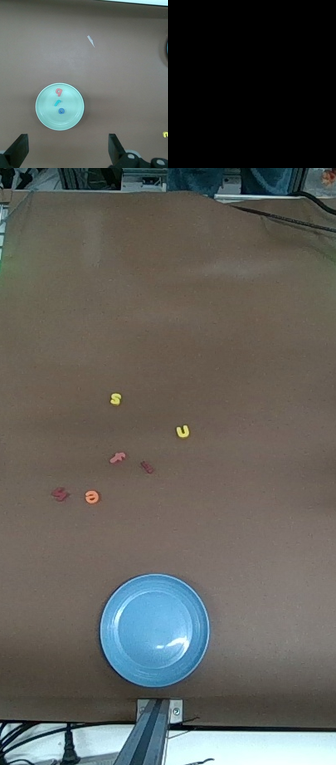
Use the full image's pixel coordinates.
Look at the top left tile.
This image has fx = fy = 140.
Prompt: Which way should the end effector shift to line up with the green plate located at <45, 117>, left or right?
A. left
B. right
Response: A

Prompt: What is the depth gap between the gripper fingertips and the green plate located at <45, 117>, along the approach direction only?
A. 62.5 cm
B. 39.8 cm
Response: B

